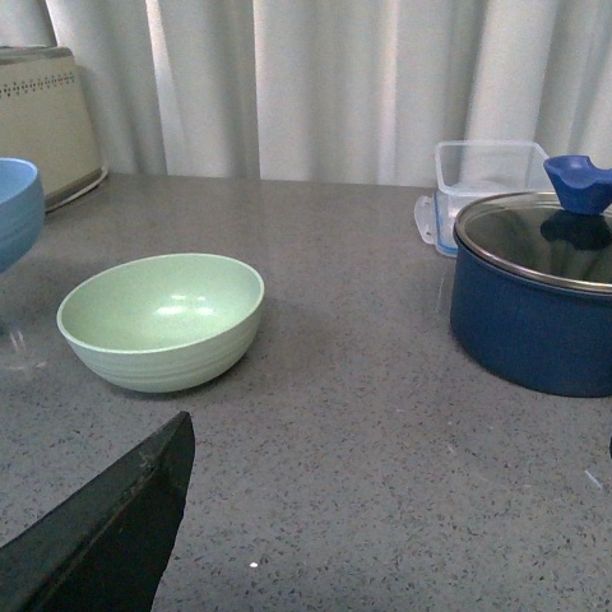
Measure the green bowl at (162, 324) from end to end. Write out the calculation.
Physical span ≈ 12.4 cm
Edges: (58, 323), (258, 323)
Apparent span = 258 - 58 = 200 px
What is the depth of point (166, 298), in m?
0.409
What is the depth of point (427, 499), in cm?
27.6
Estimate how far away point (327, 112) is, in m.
0.737
